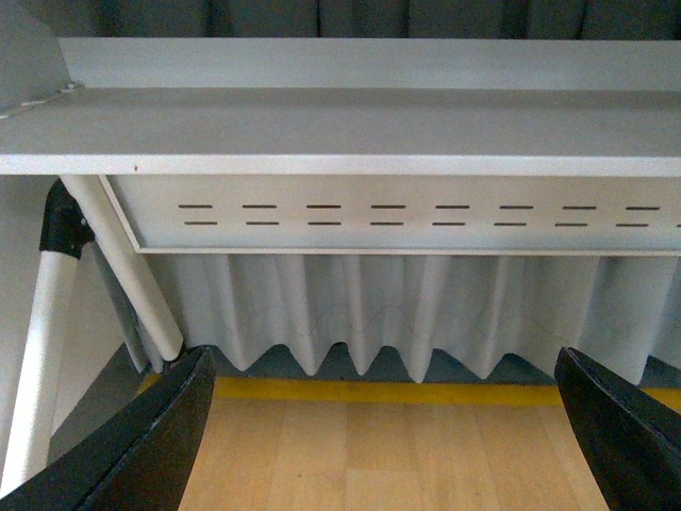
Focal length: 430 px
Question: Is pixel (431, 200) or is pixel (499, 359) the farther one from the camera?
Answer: pixel (499, 359)

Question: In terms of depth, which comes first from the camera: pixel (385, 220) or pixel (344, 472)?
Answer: pixel (385, 220)

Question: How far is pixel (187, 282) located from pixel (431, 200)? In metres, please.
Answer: approx. 0.437 m

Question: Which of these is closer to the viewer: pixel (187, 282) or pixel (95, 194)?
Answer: pixel (95, 194)

